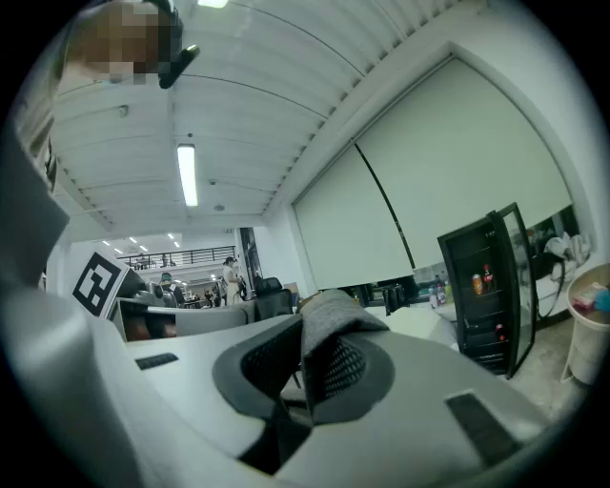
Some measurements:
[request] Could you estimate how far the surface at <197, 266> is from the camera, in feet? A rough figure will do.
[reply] 13 ft
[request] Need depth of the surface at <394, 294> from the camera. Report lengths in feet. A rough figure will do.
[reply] 4 ft
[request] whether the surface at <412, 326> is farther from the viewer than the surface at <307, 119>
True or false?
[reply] False
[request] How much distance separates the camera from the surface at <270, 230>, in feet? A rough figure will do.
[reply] 12 ft
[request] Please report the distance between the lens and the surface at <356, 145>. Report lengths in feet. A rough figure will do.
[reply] 5 ft
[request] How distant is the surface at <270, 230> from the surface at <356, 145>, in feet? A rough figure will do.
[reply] 9 ft
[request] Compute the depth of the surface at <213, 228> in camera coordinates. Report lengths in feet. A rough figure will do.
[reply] 10 ft
